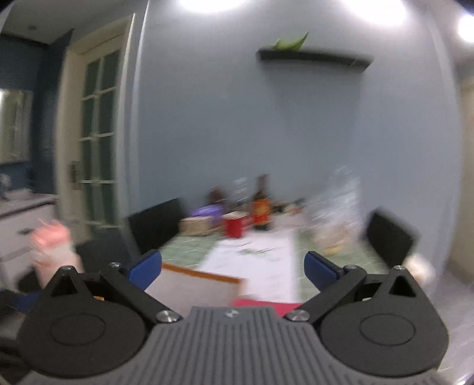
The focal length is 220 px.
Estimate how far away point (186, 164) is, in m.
1.187
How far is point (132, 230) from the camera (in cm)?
71.3
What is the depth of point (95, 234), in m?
1.595
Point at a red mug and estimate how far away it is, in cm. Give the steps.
Location: (236, 219)
Endpoints: (223, 224), (246, 224)
Size in the image = 246 - 223 = 23 px
True size ~ 9.3 cm
Distance = focal length * true size / size in the image = 220 * 9.3 / 23 = 89.0 cm
